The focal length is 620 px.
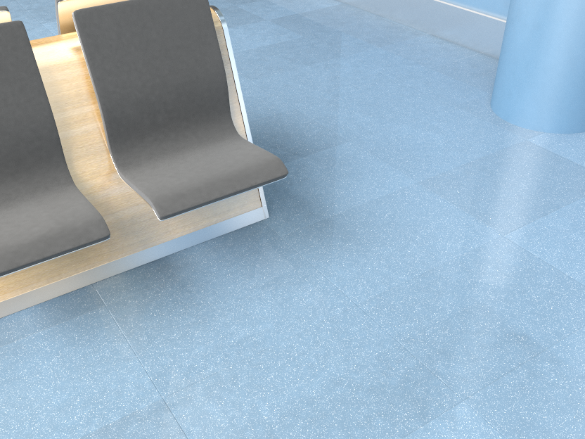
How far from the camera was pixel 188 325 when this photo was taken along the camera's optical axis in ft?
6.87

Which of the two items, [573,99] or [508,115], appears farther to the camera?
[508,115]

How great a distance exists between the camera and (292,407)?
1.81 m

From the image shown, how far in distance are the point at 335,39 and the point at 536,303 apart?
2.83 metres

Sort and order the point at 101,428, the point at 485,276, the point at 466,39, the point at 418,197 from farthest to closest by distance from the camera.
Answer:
the point at 466,39 > the point at 418,197 > the point at 485,276 > the point at 101,428

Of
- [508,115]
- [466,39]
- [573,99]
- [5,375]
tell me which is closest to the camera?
[5,375]

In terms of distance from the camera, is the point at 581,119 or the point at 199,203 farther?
the point at 581,119

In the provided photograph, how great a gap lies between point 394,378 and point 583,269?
0.92 meters

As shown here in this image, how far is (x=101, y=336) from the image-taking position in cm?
205

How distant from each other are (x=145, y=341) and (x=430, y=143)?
1.82m

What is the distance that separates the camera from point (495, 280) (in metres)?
2.29

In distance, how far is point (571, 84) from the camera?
10.2 ft

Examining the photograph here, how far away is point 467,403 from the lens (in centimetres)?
183

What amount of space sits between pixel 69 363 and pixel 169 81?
3.38ft

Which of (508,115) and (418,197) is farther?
(508,115)

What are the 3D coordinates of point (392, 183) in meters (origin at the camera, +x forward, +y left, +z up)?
(2.85, -0.45, 0.16)

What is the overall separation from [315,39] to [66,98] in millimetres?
2700

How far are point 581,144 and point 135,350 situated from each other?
239 cm

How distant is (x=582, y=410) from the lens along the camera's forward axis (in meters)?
1.81

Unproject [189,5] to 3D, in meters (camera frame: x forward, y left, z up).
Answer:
(2.24, 0.37, 0.77)

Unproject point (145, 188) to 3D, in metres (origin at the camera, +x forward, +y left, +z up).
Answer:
(2.05, 0.49, 0.10)

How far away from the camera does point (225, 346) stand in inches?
79.3

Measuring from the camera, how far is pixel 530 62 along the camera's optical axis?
3136 millimetres
